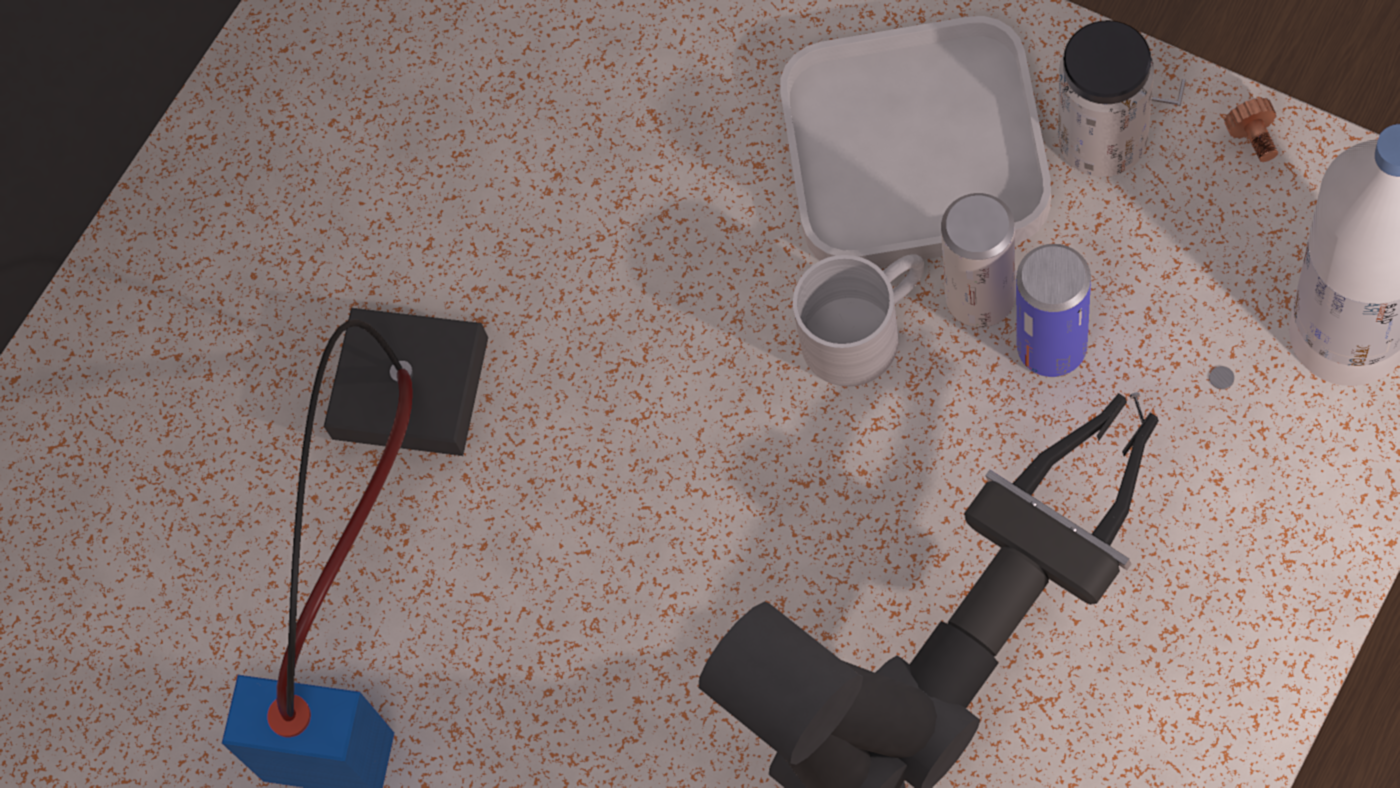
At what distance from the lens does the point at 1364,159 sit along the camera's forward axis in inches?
71.39

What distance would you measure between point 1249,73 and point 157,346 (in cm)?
127.4

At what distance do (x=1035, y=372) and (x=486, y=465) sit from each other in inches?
16.62

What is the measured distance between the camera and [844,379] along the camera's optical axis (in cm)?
208.0

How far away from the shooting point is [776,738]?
1.581m

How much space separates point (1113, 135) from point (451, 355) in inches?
20.73

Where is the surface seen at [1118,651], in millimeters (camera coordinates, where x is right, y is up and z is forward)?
(303, -186, 1995)

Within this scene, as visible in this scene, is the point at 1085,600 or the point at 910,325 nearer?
the point at 1085,600

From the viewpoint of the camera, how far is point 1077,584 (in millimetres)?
1887

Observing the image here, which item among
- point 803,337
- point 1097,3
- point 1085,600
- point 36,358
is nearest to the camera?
point 1085,600

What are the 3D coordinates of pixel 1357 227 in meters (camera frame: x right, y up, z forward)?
(0.436, 0.110, 1.829)

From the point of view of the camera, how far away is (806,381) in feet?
6.885

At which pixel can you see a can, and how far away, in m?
(979, 259), 1.978 m

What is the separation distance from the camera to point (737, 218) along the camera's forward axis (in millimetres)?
2155

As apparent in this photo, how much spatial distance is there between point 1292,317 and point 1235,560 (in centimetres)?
18.8

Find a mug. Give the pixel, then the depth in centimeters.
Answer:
(851,316), 211.0 centimeters

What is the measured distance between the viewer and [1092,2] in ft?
9.663

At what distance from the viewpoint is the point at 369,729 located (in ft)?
6.432

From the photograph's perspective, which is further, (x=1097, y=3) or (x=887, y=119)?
(x=1097, y=3)
